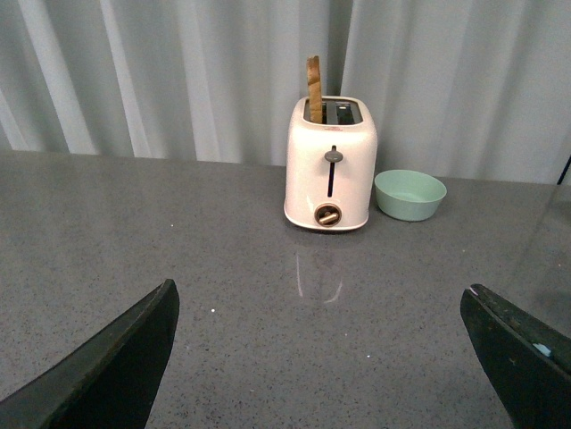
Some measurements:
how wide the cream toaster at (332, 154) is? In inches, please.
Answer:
4.9
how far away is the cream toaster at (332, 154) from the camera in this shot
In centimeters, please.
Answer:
46.6
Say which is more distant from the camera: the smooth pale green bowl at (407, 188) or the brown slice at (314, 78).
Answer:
smooth pale green bowl
